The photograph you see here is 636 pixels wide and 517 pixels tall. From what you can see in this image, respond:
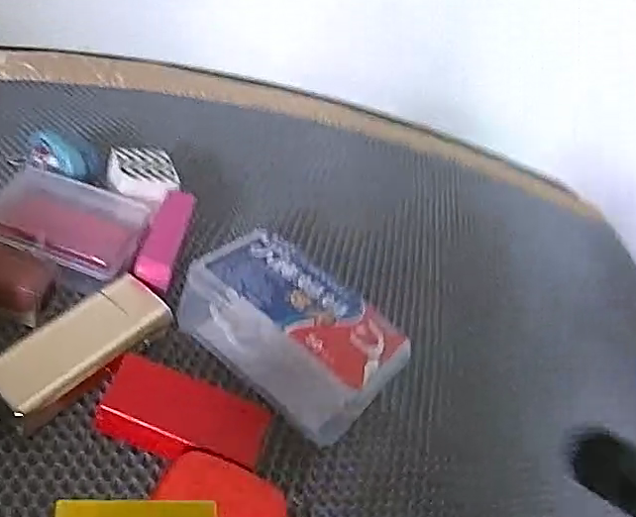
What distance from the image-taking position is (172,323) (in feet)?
0.81

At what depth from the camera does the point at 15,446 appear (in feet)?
0.57

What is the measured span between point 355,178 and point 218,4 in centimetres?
19.9

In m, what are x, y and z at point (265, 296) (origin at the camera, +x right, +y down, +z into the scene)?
(-0.022, 0.016, 0.247)

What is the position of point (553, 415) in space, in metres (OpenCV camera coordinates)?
(0.137, 0.077, 0.320)

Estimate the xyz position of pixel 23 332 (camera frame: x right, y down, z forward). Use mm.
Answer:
(-111, 25, 212)

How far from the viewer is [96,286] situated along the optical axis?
242 millimetres

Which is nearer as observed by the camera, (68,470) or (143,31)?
(68,470)

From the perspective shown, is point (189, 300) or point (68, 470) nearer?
point (68, 470)

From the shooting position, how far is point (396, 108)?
2.011 ft

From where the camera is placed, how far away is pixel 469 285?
1.251 feet

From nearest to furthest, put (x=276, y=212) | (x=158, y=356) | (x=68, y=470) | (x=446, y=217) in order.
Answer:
(x=68, y=470) → (x=158, y=356) → (x=276, y=212) → (x=446, y=217)

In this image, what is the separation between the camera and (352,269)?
336mm

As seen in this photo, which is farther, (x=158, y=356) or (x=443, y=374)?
(x=443, y=374)

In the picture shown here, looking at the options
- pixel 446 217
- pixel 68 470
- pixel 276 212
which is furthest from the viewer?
pixel 446 217

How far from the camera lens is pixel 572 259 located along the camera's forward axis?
0.51m

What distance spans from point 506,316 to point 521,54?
13.91 inches

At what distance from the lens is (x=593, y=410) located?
0.35 meters

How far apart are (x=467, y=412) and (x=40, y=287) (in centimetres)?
20.3

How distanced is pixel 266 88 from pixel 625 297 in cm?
36.2

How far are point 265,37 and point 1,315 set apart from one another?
389mm

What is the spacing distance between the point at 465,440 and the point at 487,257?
0.607 feet

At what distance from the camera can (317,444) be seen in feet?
0.76
